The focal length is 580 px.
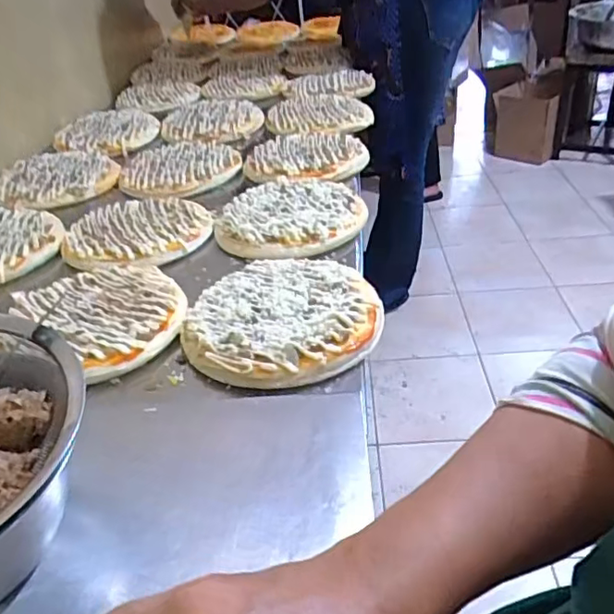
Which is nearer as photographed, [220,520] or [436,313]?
[220,520]

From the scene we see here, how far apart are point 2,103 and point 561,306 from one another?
1.457 m

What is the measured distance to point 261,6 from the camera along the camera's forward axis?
171.3 centimetres

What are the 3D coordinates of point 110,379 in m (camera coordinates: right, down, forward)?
(-0.185, 0.068, 0.551)

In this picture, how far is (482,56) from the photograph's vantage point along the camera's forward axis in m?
2.601

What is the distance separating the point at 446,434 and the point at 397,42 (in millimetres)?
897

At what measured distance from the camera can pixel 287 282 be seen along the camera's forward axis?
24.71 inches

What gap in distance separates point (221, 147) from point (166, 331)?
0.515 meters

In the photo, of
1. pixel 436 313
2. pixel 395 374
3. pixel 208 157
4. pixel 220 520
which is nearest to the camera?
pixel 220 520

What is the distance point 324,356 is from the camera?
52.7 cm

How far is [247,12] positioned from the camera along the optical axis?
1770 mm

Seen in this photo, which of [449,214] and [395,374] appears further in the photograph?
[449,214]

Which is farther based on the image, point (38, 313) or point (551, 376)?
point (38, 313)

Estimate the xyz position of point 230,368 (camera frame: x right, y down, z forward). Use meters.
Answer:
(-0.069, 0.056, 0.529)

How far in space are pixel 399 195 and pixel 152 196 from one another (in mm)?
772

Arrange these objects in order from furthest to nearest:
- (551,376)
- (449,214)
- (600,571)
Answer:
(449,214), (551,376), (600,571)

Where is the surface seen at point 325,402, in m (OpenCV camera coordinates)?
(0.014, 0.076, 0.463)

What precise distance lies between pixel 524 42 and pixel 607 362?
8.778 feet

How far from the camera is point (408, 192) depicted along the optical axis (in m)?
1.498

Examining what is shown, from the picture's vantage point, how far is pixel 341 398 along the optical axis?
467 millimetres

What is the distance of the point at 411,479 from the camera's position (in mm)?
1283

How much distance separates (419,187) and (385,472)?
0.718 meters

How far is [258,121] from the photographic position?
111.7 cm
